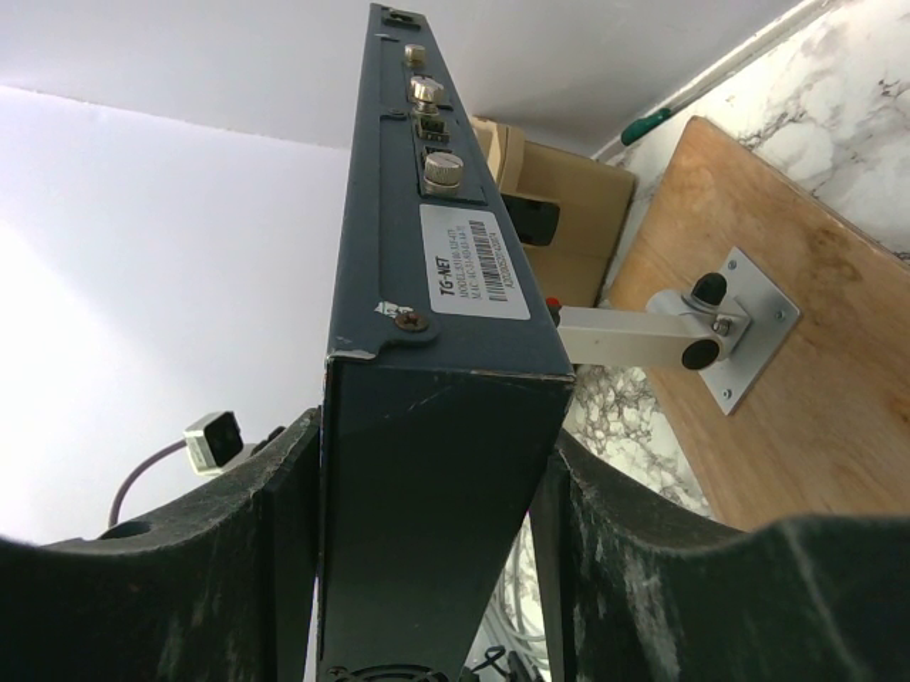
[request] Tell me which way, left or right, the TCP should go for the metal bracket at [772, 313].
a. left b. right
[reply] b
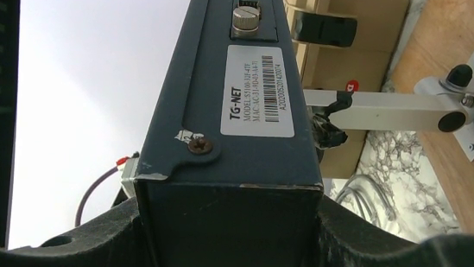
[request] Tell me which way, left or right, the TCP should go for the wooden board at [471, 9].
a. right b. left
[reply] a
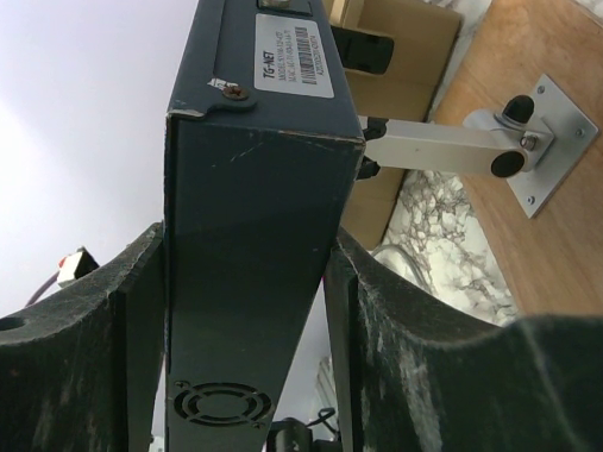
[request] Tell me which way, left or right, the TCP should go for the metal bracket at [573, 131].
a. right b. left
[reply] a
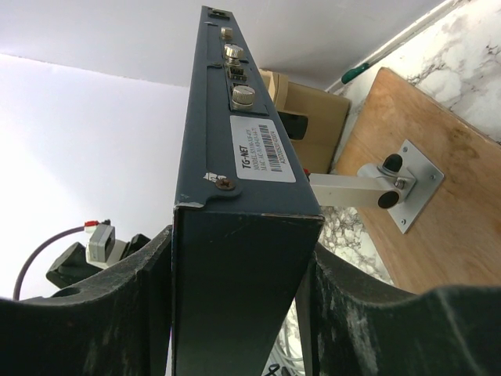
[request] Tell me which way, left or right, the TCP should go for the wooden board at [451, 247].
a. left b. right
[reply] b
